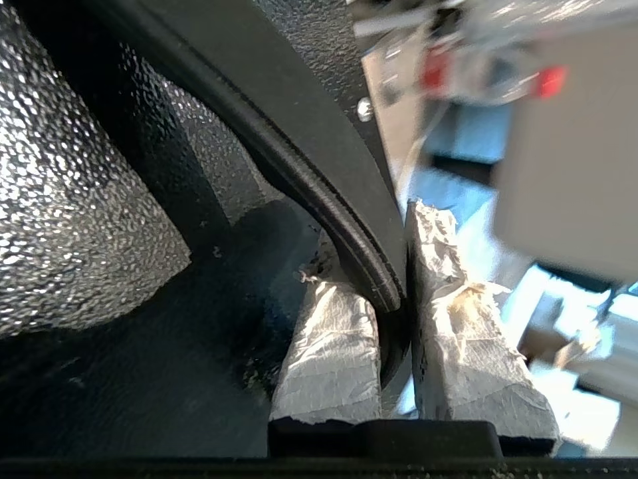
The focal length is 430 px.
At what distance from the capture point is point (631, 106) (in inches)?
18.68

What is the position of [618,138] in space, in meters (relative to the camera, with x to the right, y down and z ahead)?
(0.364, -0.123, 0.494)

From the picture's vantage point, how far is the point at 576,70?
49.8cm

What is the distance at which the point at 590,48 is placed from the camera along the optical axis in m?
0.48

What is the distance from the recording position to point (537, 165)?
56.6cm

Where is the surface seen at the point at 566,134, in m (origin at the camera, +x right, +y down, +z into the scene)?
(0.318, -0.135, 0.529)

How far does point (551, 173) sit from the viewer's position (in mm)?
557

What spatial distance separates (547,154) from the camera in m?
0.55

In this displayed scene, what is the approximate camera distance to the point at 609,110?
0.49m

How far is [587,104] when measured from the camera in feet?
1.64

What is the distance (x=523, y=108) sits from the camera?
0.55 meters
